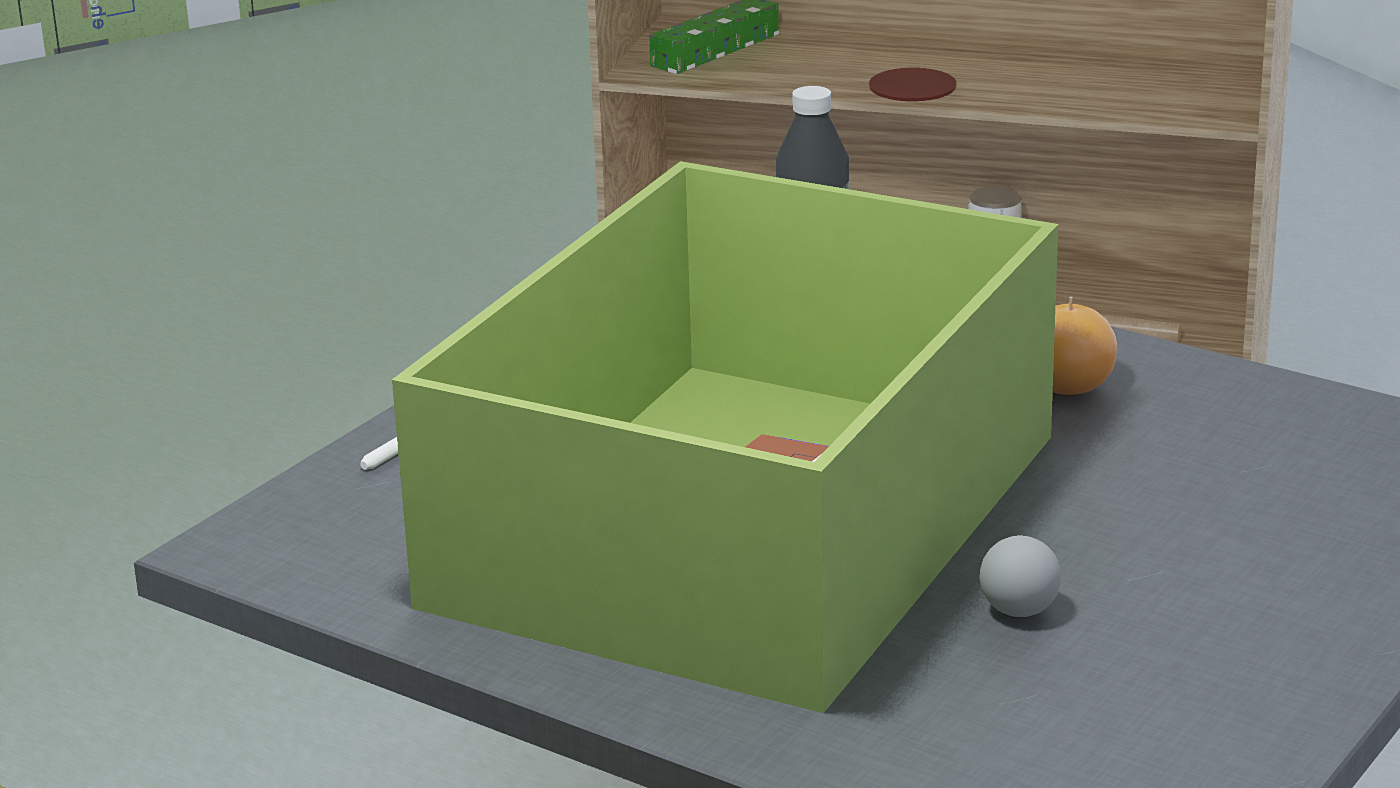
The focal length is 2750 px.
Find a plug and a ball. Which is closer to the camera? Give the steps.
Plug: at (380, 455), depth ≈ 199.8 cm
Ball: at (1020, 576), depth ≈ 176.0 cm
Comparison: 176.0 < 199.8
Closer to the camera: ball
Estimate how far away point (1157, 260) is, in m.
3.477
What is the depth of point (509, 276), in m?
4.333
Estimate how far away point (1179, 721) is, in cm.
167.9
